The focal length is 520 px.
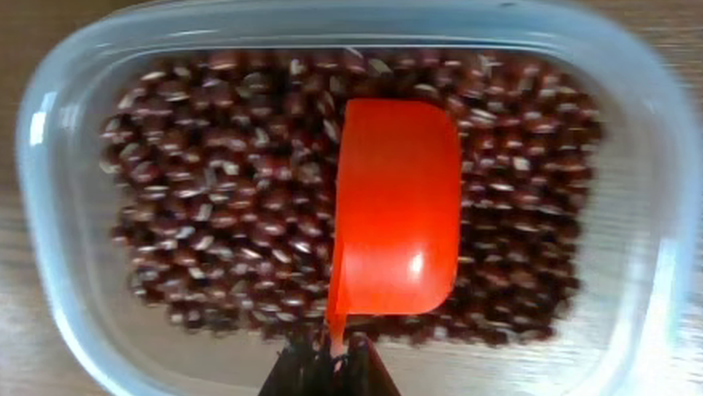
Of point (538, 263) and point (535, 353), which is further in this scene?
point (535, 353)

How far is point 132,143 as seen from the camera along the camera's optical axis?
0.143 metres

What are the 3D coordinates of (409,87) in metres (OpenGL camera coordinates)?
(0.015, 0.029, -0.135)

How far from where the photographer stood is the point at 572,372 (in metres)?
0.211

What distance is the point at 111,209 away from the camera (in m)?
0.151

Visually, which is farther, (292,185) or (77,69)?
(292,185)

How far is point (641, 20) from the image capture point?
0.534ft

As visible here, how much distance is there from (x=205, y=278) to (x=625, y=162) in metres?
0.122

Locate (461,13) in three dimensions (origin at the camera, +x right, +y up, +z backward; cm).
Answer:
(2.2, 3.7, -10.3)

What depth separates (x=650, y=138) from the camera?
108 mm

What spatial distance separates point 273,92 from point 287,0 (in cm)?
3.2

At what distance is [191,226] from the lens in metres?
0.151

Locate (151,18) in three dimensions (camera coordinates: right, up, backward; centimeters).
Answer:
(-4.5, 4.1, -11.4)

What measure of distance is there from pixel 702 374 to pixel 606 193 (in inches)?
4.24

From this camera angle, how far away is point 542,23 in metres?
0.101

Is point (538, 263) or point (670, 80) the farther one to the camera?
point (538, 263)

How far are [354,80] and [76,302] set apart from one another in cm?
9.9

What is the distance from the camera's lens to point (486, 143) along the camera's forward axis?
14.0 centimetres

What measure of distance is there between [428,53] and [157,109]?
0.074m

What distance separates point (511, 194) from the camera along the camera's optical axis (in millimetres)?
146

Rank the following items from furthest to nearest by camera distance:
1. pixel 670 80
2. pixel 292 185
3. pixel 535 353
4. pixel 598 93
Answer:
pixel 535 353, pixel 292 185, pixel 598 93, pixel 670 80

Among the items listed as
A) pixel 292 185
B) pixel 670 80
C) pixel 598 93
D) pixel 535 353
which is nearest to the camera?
pixel 670 80

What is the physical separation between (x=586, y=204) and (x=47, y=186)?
0.479 ft
